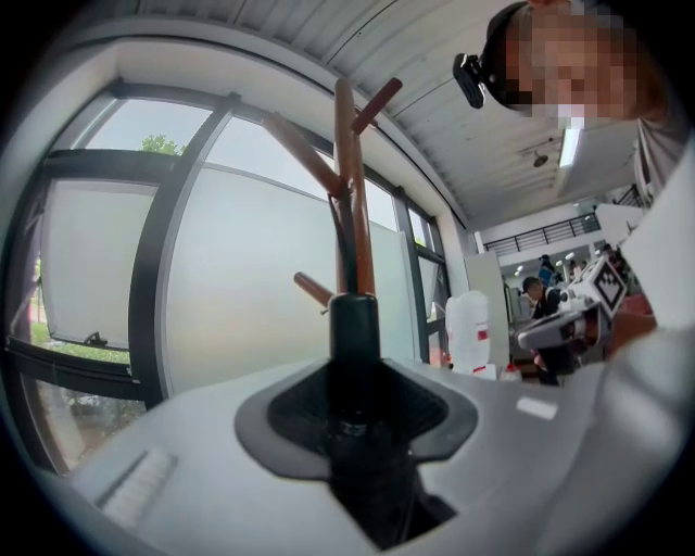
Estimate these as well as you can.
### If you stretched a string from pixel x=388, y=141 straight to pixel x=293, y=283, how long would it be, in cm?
about 134.8 cm

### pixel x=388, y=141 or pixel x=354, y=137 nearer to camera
pixel x=354, y=137

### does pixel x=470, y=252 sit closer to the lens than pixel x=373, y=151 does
no

